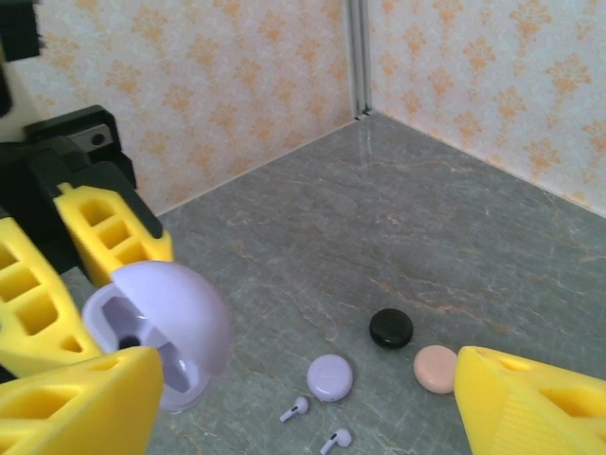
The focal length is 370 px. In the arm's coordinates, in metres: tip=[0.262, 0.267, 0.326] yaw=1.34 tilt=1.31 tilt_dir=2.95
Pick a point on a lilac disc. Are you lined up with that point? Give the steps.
Lilac disc: at (330, 376)
Where the gripper would land, going straight down: below the picture
Error right in the picture ≈ -0.021 m
Error up in the picture ≈ 0.140 m
Picture right, in the arm's axes = (cos(yaw), sin(yaw)) = (cos(1.34), sin(1.34)) = (0.229, 0.973)
Picture up, in the arm's axes = (-sin(yaw), cos(yaw)) = (-0.973, 0.229)
Move = error right * picture right + error up * picture up = -0.021 * (0.229, 0.973) + 0.140 * (-0.973, 0.229) = (-0.141, 0.012) m
Target = tip + move = (0.262, 0.267) + (-0.141, 0.012) = (0.121, 0.279) m
Length of the move = sqrt((-0.141)^2 + 0.012^2) = 0.142 m
Lined up (within 0.02 m)? 0.142 >= 0.02, so no
